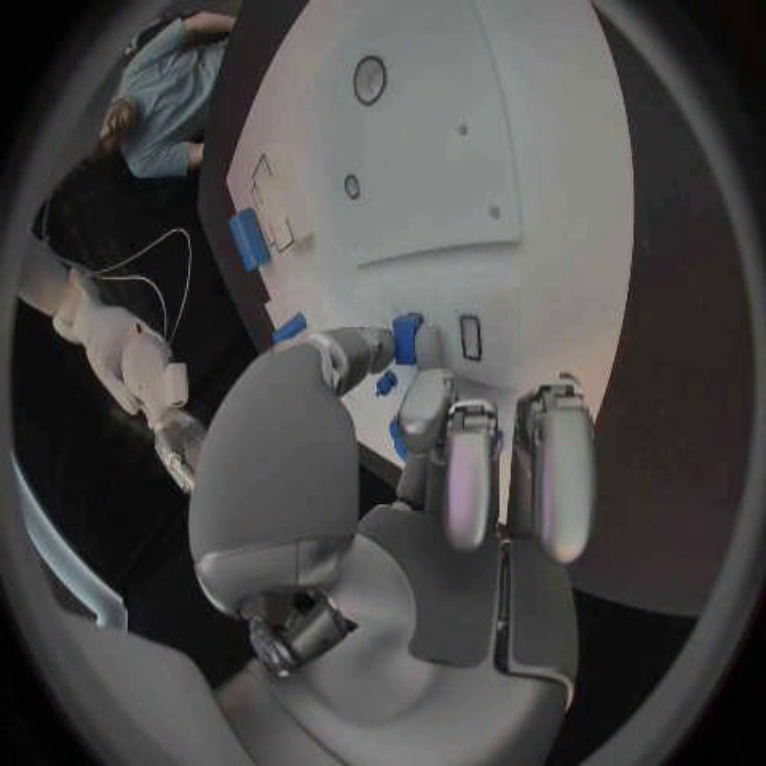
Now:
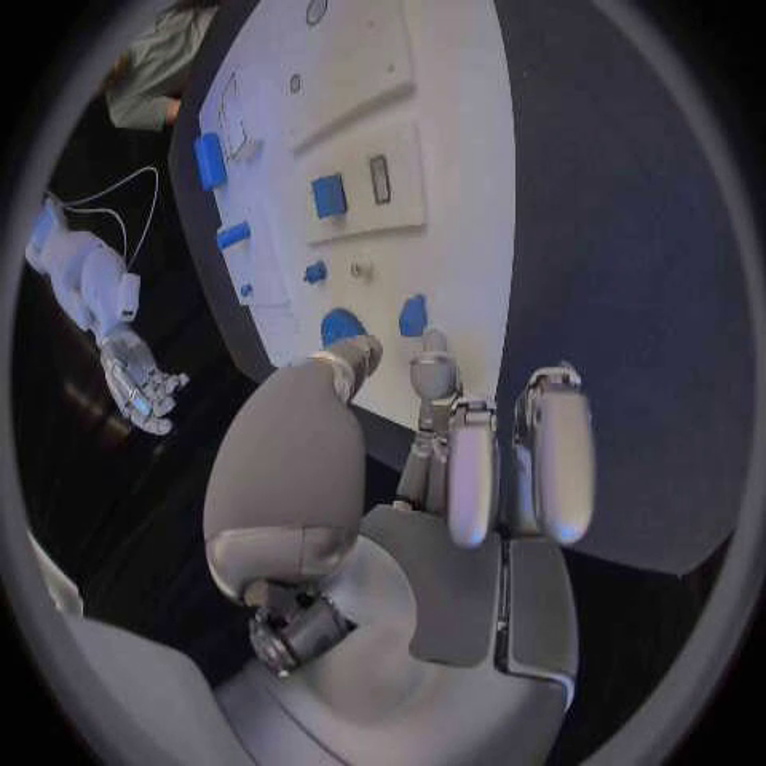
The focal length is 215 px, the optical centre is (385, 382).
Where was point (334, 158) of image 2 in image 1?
[412, 292]
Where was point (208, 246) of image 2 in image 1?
[255, 310]
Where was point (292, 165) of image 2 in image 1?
[356, 278]
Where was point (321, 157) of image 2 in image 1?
[394, 284]
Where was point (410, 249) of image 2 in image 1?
[496, 398]
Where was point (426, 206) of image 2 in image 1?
[518, 369]
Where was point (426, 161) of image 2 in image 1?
[524, 328]
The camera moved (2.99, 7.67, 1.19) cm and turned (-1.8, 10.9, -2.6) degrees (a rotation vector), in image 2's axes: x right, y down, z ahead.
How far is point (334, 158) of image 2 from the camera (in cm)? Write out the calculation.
In image 1: (412, 292)
Lens distortion: too large to triangulate
Estimated depth ≈ 11.8 cm
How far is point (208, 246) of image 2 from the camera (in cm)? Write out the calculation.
In image 1: (255, 310)
Lens distortion: too large to triangulate
Estimated depth ≈ 31.5 cm
